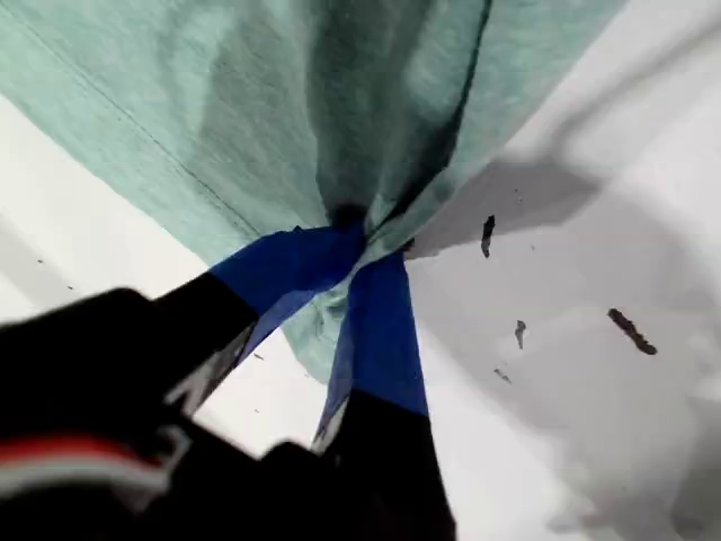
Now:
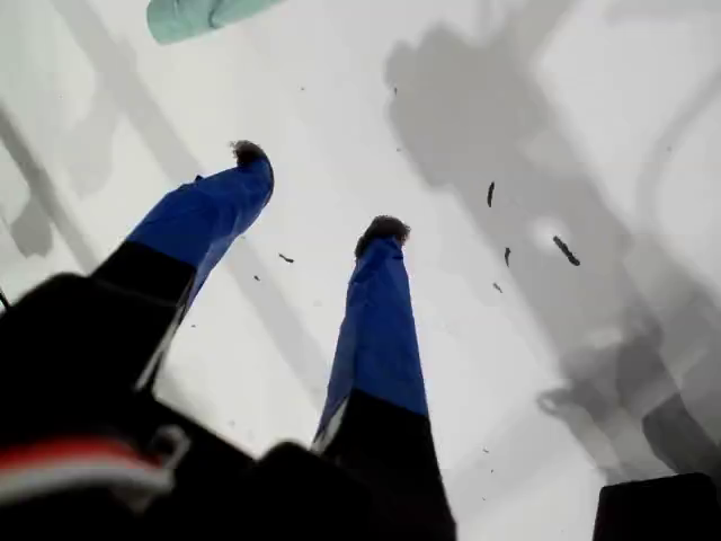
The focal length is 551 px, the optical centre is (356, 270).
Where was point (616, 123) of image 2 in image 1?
[644, 128]
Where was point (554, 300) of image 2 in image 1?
[540, 387]
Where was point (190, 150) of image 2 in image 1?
out of view
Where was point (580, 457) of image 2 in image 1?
out of view
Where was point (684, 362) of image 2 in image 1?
out of view
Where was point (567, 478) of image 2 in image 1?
out of view
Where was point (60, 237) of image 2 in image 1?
out of view
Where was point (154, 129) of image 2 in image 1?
out of view
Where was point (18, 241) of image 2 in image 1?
out of view
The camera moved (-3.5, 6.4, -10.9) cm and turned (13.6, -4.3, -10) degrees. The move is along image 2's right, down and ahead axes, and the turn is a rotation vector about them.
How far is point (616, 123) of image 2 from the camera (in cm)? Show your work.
Match in image 1: (644, 128)
Lens distortion: small
With the camera's turn undone = (644, 128) rotated by (-13.6, 4.3, 10) degrees = (701, 314)
Disparity in y = 314 - 123 = 191 px
Pixels from centre = 314 - 270 = 44 px
Depth = (focal length * move down - pixels from centre * move ahead) / disparity = (551 * 6.4 - 44 * (-10.9)) / 191 = (3526.4 - (-479.6)) / 191 = 4006 / 191 = 21.0 cm
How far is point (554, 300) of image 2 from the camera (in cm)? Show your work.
Match in image 1: (540, 387)
Lens distortion: small
With the camera's turn undone = (540, 387) rotated by (-13.6, 4.3, 10) degrees = (568, 578)
Disparity in y = 578 - 300 = 278 px
Pixels from centre = 578 - 270 = 308 px
Depth = (focal length * move down - pixels from centre * move ahead) / disparity = (551 * 6.4 - 308 * (-10.9)) / 278 = (3526.4 - (-3357.2)) / 278 = 6883.6 / 278 = 24.8 cm
